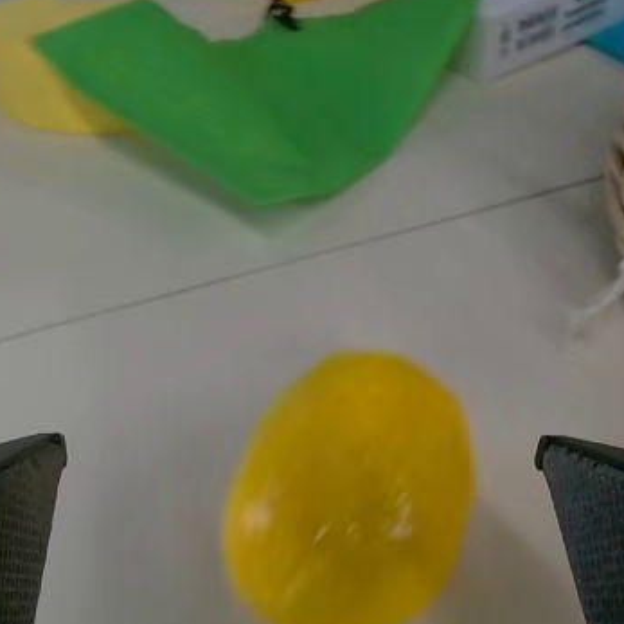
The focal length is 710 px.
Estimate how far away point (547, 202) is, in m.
0.269
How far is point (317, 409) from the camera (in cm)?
15.8
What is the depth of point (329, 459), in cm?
15.1
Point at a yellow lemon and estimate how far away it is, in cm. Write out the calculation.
Pixel: (353, 486)
Edges: (247, 450), (458, 555)
Size in pixels = √((458 − 247)² + (555 − 450)²) = 236 px
Physical size ≈ 5.2 cm
Distance = focal length × physical size ÷ size in pixels = 710 × 5.2 ÷ 236 = 15.6 cm
